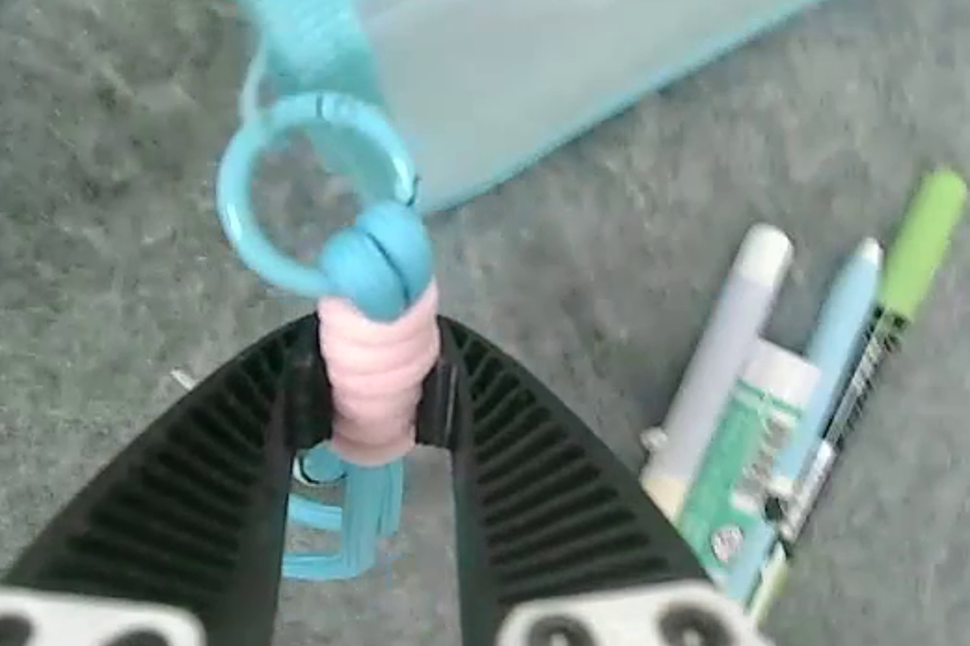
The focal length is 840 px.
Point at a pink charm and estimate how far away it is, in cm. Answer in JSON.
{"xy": [378, 378], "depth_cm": 11.9}
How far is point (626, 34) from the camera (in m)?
0.221
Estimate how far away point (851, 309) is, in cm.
23.4
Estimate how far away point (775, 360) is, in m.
0.224
